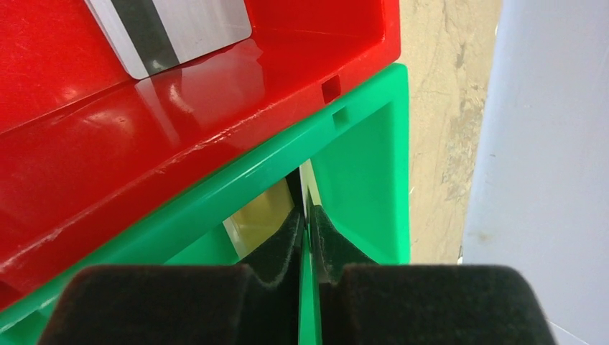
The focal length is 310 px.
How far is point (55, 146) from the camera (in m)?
0.087
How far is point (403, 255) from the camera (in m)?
0.173
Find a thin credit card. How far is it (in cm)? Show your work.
Location: (161, 32)
Opposite edges: (108, 39), (243, 39)
Size in pixels = 243 − 108 = 135 px
Real size ≈ 5.0 cm
Depth = focal length × real size / size in pixels = 310 × 5.0 / 135 = 11.5 cm
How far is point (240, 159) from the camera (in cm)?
8.2
